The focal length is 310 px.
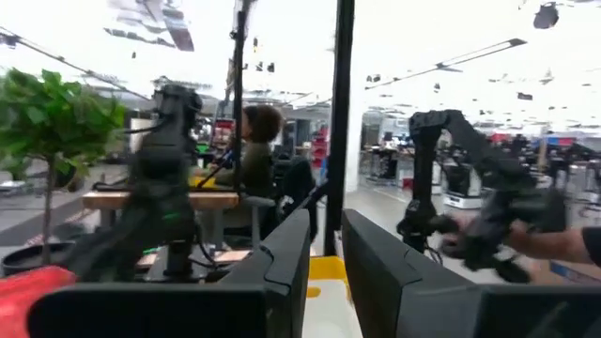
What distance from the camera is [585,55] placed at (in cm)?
441.6

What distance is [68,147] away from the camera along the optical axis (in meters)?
0.521

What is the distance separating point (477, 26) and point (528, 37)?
77.2 cm

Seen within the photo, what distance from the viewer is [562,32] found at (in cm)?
410.0

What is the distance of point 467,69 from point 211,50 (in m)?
4.185

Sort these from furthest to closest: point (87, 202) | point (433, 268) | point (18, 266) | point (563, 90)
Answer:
point (563, 90) > point (87, 202) > point (18, 266) > point (433, 268)

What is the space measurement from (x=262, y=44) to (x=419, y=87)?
9.172 ft

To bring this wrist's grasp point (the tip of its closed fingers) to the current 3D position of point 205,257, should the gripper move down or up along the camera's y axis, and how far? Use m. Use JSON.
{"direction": "down", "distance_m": 0.195}

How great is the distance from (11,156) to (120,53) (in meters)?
4.598

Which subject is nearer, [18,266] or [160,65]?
[18,266]

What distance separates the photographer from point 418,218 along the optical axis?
32.29 inches

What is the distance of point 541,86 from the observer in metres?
4.856

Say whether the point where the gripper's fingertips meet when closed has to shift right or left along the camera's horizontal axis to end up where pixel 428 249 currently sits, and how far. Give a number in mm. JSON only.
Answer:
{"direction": "right", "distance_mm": 347}

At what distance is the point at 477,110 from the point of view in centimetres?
516.0

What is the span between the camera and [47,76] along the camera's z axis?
1.646 ft

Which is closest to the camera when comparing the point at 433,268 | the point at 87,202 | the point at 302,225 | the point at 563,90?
the point at 433,268

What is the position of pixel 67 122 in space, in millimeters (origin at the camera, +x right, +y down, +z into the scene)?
(-391, -83, 499)

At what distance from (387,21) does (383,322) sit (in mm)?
4745

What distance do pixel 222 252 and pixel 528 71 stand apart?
231.15 inches

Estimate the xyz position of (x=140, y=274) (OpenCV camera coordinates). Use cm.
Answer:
(-37.3, 23.5, 69.2)

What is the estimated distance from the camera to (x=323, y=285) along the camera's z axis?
0.574 meters

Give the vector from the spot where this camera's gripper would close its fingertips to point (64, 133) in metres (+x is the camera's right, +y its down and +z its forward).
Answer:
(-0.409, -0.083, 0.393)

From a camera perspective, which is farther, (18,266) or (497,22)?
(497,22)

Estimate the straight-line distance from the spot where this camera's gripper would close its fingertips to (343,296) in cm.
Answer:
49.8

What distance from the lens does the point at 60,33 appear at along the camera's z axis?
3.941 metres

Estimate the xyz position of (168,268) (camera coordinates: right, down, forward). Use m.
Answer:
(-0.311, 0.224, 0.701)

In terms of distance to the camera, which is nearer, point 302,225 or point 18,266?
point 302,225
